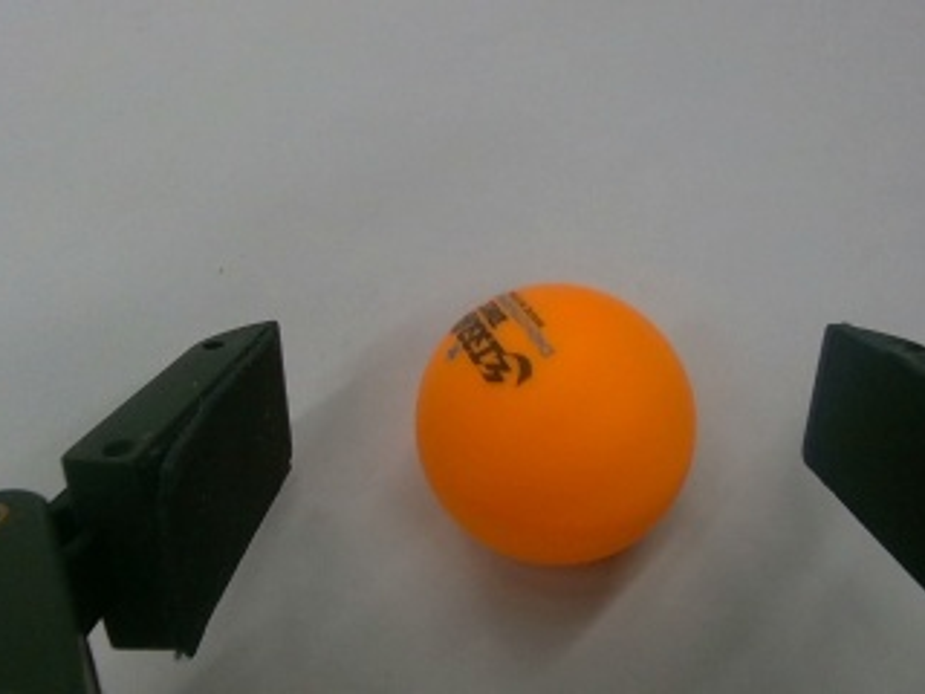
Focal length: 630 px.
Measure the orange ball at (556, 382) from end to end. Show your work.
Real span ≈ 3.7 cm
Endpoints: (556, 284), (556, 562)
Apparent span = 562 - 284 = 278 px
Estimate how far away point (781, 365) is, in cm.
12.4
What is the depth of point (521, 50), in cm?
16.3
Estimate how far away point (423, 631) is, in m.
0.096
